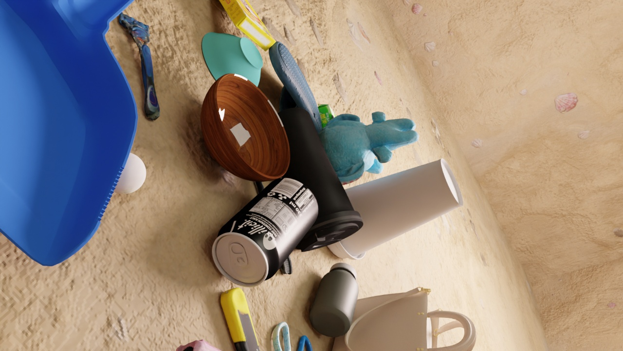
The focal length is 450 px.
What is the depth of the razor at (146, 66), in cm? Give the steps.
Edge pixels: (125, 14), (155, 119)
Physical size across the line of sight ≈ 13.0 cm
Size in pixels = sqrt((155 - 125)^2 + (119 - 14)^2) = 109 px
Depth = focal length * physical size / size in pixels = 450 * 13.0 / 109 = 53.7 cm
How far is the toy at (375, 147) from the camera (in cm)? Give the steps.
Edge pixels: (326, 153), (415, 125)
Physical size across the line of sight ≈ 16.3 cm
Size in pixels = sqrt((415 - 326)^2 + (153 - 125)^2) = 93 px
Depth = focal length * physical size / size in pixels = 450 * 16.3 / 93 = 78.9 cm
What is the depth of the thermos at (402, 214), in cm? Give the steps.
Edge pixels: (328, 248), (456, 180)
Physical size across the line of sight ≈ 24.3 cm
Size in pixels = sqrt((456 - 328)^2 + (248 - 180)^2) = 145 px
Depth = focal length * physical size / size in pixels = 450 * 24.3 / 145 = 75.4 cm
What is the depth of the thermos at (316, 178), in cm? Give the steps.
Edge pixels: (302, 108), (320, 248)
Physical size across the line of sight ≈ 21.7 cm
Size in pixels = sqrt((320 - 302)^2 + (248 - 108)^2) = 141 px
Depth = focal length * physical size / size in pixels = 450 * 21.7 / 141 = 69.3 cm
